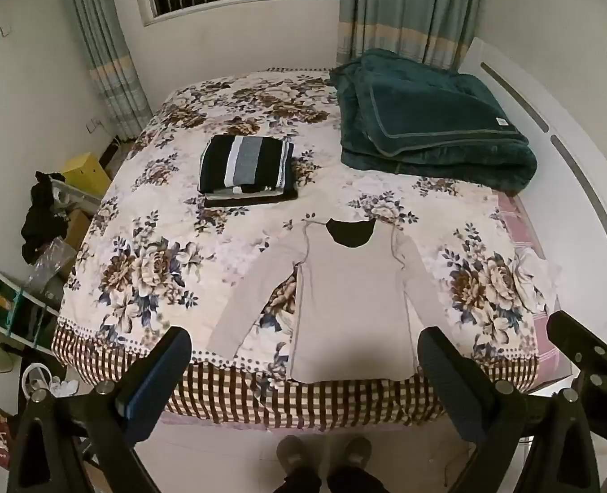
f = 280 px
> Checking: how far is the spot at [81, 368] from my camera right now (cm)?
62.0 cm, roughly.
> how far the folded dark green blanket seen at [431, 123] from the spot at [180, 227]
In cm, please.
Around 96.2 cm, point to point.
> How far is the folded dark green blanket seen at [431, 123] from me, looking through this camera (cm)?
84.4 cm.
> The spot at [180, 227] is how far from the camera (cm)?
The spot at [180, 227] sits about 87.8 cm away.
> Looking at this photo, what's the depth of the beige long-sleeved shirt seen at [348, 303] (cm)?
74.2 cm.
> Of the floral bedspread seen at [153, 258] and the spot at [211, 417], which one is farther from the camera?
The floral bedspread seen at [153, 258] sits farther back.
